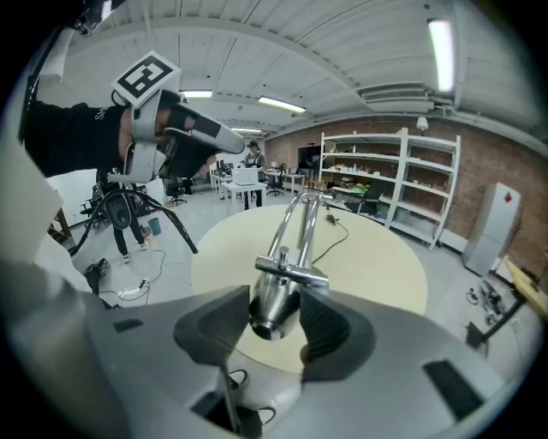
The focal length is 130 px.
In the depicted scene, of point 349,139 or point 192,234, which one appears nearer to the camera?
point 192,234

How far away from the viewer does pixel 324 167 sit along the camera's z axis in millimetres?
3638

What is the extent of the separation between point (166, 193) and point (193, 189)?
207.3 cm

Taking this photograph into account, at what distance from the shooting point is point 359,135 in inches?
84.25

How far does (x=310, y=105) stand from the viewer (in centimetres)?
274.1

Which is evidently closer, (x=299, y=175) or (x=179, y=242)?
(x=179, y=242)

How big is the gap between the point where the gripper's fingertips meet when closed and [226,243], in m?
0.443

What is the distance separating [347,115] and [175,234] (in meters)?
4.817

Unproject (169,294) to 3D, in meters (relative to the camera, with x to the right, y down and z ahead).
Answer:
(-1.048, 0.721, 0.962)

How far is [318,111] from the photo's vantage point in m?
3.045

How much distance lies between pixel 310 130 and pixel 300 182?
186.1 cm

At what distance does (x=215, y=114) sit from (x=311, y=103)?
2862mm

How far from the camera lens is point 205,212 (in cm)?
308.2

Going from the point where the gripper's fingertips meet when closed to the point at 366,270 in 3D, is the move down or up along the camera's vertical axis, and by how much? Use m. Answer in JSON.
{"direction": "down", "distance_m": 0.104}

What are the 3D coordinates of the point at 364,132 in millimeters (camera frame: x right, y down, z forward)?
(2215, -2213, 2440)

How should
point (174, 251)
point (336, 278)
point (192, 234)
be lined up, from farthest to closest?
1. point (192, 234)
2. point (174, 251)
3. point (336, 278)

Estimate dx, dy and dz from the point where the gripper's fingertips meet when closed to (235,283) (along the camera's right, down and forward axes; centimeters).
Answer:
(-9.9, 11.4, 21.6)

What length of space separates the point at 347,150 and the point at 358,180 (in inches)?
31.86

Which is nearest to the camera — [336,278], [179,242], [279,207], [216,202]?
[336,278]

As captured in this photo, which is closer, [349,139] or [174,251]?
[174,251]

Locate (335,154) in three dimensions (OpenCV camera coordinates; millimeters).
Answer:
(1442, -1603, 2722)

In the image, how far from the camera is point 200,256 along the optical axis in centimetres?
41.8

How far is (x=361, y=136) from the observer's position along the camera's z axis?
6.974 ft

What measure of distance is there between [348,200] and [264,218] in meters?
3.106

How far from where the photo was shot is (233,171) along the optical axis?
6.572ft

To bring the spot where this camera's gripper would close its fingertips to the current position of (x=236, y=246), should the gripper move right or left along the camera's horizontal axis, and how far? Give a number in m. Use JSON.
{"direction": "left", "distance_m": 0.141}

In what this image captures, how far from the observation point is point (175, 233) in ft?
6.573
